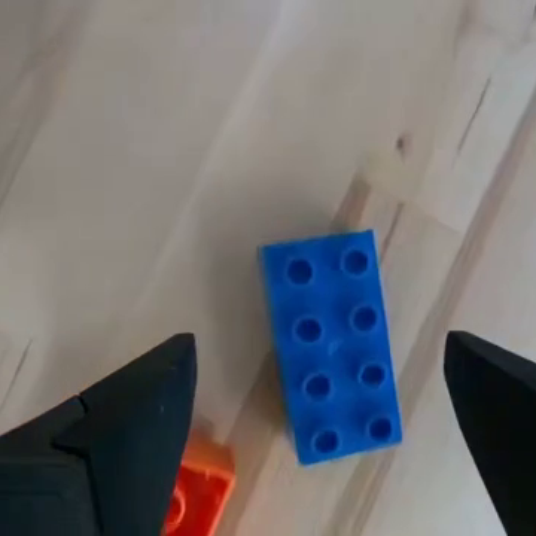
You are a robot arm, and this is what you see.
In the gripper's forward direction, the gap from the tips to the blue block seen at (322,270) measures 34 millimetres.
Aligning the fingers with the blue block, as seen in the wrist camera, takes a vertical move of 7 millimetres up.
